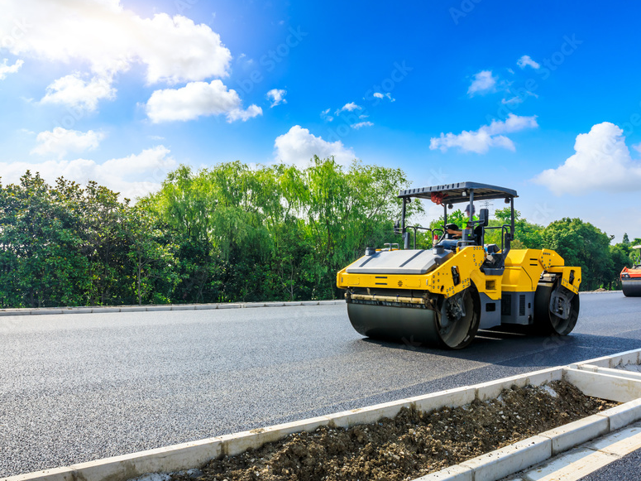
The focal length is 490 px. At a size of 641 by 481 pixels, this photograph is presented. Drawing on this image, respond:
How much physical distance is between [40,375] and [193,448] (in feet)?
11.0

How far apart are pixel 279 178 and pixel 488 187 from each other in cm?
1713

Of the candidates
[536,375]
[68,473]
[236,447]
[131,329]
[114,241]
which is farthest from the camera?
[114,241]

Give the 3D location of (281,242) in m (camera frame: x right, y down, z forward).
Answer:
(-1.89, 0.12, 23.69)

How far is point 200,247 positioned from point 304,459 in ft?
62.5

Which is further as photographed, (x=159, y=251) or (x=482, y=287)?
(x=159, y=251)

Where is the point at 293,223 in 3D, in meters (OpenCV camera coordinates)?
(-1.36, -0.86, 24.21)

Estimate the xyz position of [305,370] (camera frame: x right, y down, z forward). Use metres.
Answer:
(-0.17, 1.47, 5.56)

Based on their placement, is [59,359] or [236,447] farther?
[59,359]

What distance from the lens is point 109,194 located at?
18036mm

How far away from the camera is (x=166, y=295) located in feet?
62.8

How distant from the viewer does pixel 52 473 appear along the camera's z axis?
7.77ft

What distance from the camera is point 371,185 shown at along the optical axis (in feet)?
82.5

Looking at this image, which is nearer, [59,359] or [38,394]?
[38,394]

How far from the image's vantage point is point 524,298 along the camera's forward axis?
7686 millimetres

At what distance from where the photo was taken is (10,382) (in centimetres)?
483

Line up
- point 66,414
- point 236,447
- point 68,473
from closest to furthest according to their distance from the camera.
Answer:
point 68,473, point 236,447, point 66,414

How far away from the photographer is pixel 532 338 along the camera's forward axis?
8.35 metres

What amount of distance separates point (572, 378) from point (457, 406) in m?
1.74

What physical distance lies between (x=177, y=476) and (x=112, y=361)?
380 centimetres

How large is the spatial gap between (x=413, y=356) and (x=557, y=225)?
2190 inches

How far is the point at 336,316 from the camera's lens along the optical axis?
11539mm

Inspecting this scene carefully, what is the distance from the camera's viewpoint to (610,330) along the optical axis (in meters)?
9.61
